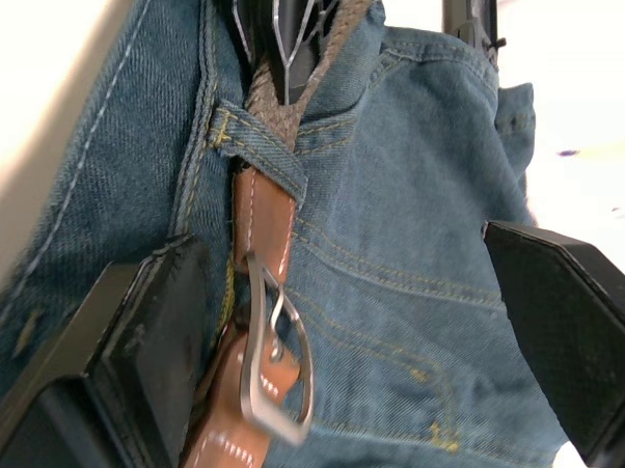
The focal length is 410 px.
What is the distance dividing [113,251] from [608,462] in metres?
0.100

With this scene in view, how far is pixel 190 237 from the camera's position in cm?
9.0

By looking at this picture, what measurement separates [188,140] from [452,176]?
0.536 feet

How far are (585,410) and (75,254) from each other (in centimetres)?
10.0

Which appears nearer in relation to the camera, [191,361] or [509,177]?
[191,361]

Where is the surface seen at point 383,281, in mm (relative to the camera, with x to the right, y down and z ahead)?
(32, 21, 182)

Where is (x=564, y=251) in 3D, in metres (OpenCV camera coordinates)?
(0.044, 0.003, 0.071)

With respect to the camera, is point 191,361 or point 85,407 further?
point 191,361

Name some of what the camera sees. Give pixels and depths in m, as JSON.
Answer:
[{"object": "buckle", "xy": [275, 355], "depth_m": 0.104}]

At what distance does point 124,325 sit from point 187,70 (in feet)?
0.243

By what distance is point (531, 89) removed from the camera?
0.909ft

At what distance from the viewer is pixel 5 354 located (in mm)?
74

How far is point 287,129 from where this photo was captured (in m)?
0.125

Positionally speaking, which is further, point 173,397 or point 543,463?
point 543,463

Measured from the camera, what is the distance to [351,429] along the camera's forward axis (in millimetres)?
147

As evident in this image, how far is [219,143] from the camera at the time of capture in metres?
0.108

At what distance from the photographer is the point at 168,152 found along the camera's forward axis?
0.335 feet

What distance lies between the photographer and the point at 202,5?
0.111 metres
